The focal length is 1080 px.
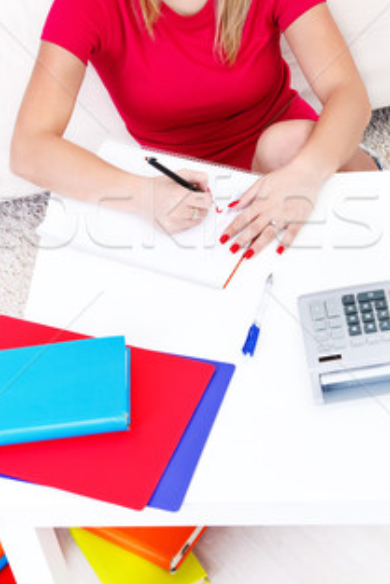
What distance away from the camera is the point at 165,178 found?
55.2 inches

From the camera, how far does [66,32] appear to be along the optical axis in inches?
59.4

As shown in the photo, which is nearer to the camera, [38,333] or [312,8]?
[38,333]

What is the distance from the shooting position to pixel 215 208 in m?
1.38

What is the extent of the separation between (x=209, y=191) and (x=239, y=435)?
0.36 meters

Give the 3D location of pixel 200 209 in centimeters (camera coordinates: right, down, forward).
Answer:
(1, -10, 136)

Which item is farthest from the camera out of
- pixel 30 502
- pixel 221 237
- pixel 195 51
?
pixel 195 51

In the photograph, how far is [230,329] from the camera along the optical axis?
1.27 meters

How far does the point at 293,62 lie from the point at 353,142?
0.44 metres

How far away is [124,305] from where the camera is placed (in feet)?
4.31

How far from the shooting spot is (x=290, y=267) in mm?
1326

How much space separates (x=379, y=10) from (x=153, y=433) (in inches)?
39.0

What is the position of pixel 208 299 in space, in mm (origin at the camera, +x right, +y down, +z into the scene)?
(16, 9, 1308)

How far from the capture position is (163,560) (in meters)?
1.49

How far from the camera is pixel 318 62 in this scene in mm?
1572

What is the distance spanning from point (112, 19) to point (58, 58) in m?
0.10

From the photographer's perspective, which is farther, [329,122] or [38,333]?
[329,122]

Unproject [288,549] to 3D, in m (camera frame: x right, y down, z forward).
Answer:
(0.13, 0.36, 1.57)

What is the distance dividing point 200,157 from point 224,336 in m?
0.54

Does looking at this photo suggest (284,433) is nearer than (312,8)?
Yes

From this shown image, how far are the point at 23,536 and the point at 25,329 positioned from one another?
239 millimetres

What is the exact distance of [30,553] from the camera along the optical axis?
4.02 feet

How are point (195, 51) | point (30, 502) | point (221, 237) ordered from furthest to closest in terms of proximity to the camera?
point (195, 51), point (221, 237), point (30, 502)
